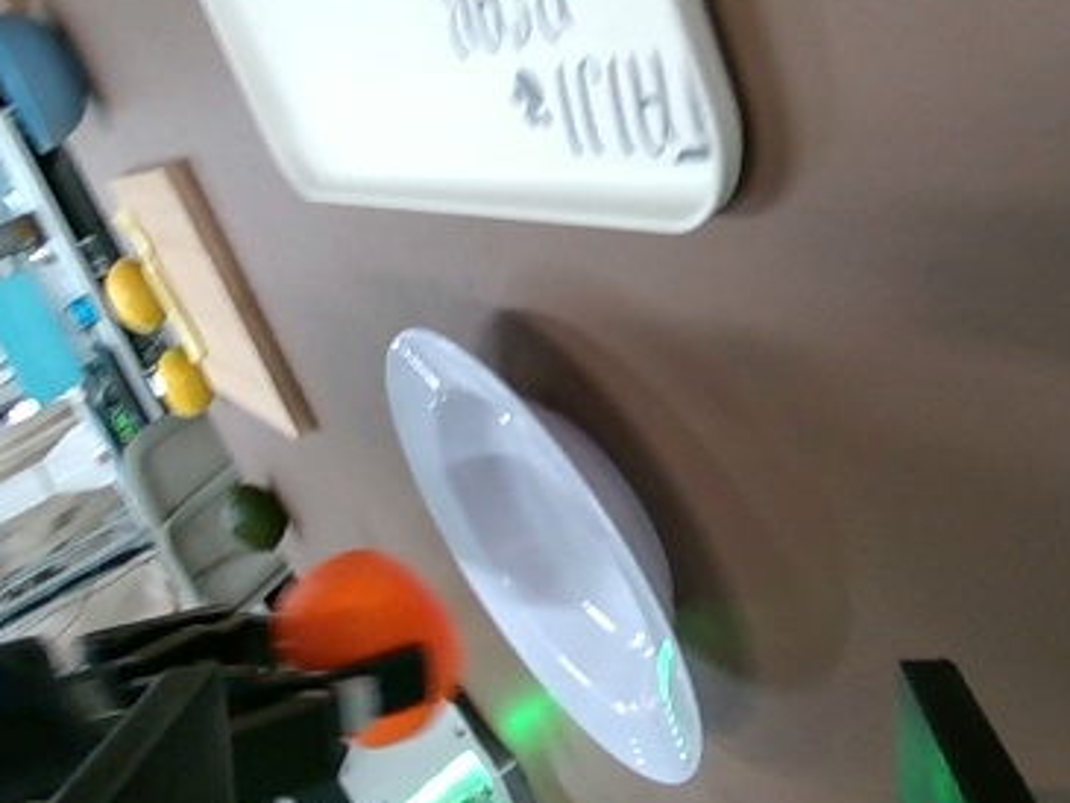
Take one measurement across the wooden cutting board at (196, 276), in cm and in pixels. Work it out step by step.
Physical size ≈ 24.8 cm
Opposite edges: (139, 170), (282, 433)
Apparent size = √((282 − 139)² + (433 − 170)²) = 299 px
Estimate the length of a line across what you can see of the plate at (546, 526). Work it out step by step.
Physical size ≈ 20.1 cm
Opposite edges: (412, 330), (699, 759)
Apparent size = √((699 − 412)² + (759 − 330)²) = 516 px
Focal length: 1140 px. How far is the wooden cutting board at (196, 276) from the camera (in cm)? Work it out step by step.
Depth = focal length × physical size / apparent size = 1140 × 24.8 / 299 = 94.6 cm
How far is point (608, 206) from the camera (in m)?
0.35
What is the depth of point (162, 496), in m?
1.92
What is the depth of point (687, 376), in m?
0.37
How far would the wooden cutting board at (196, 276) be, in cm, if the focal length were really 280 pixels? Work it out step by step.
Depth = focal length × physical size / apparent size = 280 × 24.8 / 299 = 23.2 cm
